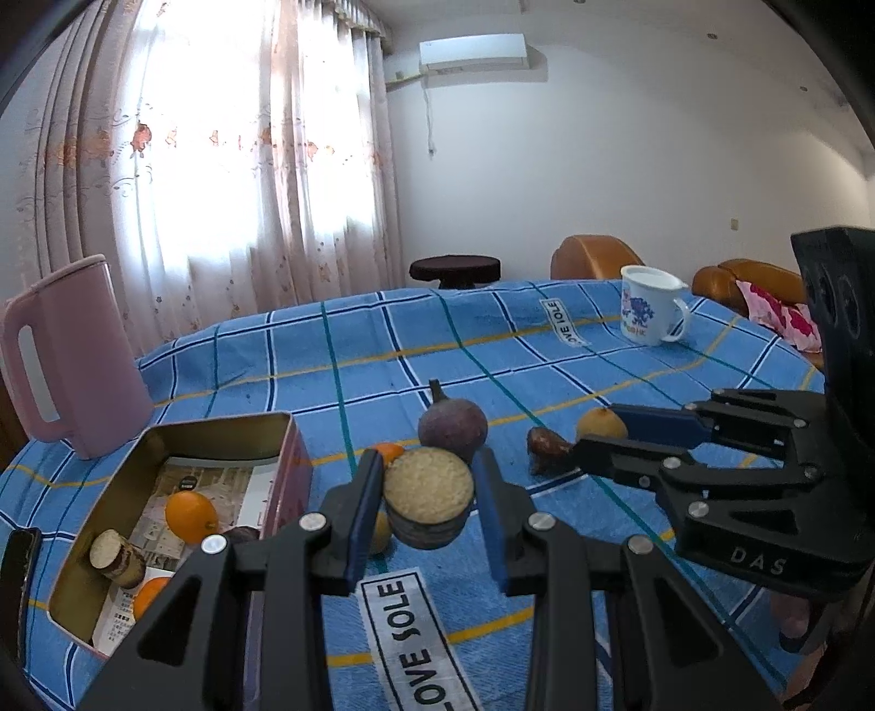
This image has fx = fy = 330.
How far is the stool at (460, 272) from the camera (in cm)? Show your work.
Real size: about 59.1 cm
Edge pixels: (409, 272), (500, 272)
Size in pixels = 500 - 409 = 91 px
Distance from the camera = focal length * real size / size in pixels = 330 * 59.1 / 91 = 214.3 cm
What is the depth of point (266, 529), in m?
0.136
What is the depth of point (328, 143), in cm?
148.6
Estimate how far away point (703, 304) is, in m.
0.401
